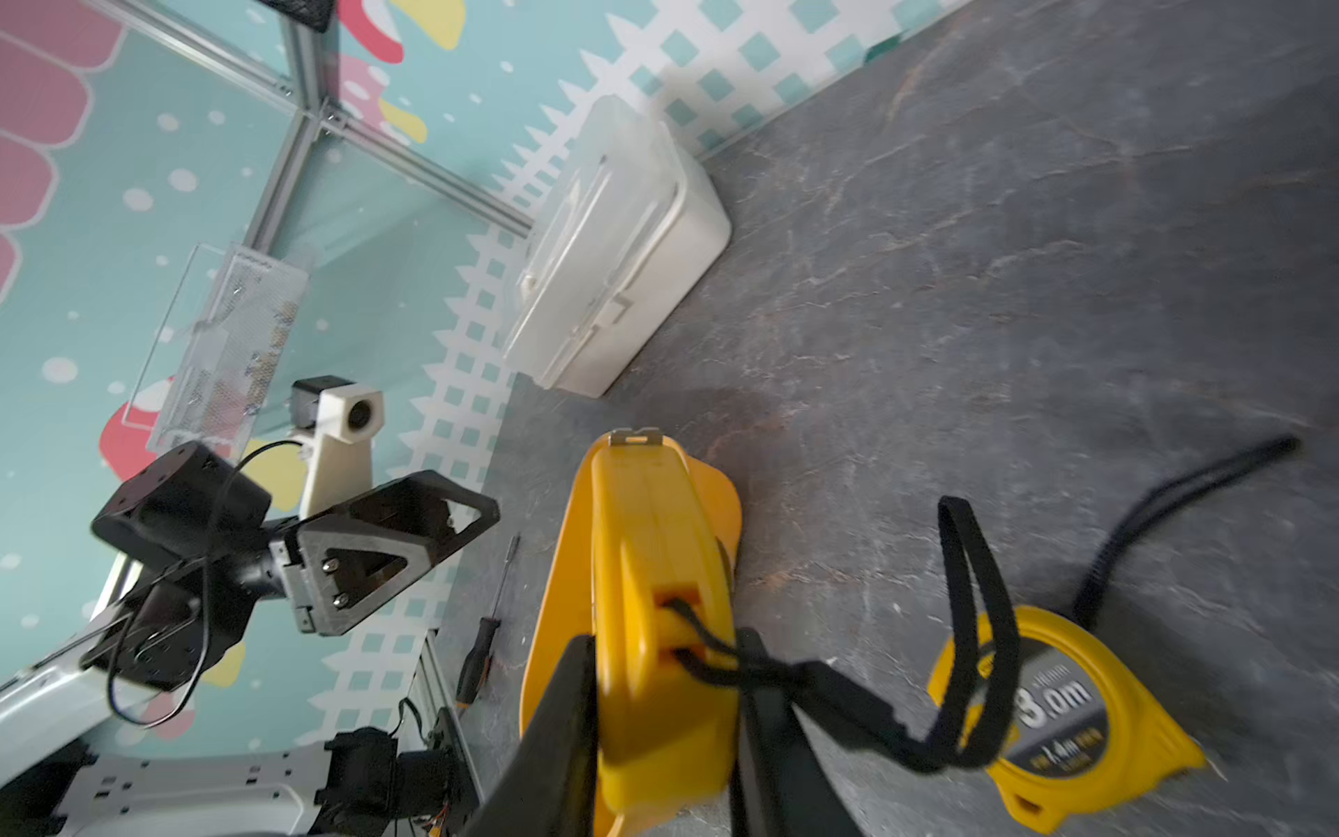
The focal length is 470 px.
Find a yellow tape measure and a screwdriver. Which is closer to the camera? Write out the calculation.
Yellow tape measure: pixel (1095, 742), depth ≈ 15.4 cm
Screwdriver: pixel (481, 655), depth ≈ 59.4 cm
Compare the depths: 15.4 < 59.4
Closer to the camera: yellow tape measure
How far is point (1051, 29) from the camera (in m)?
0.262
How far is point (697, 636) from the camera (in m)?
0.075
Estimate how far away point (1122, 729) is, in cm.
15.1
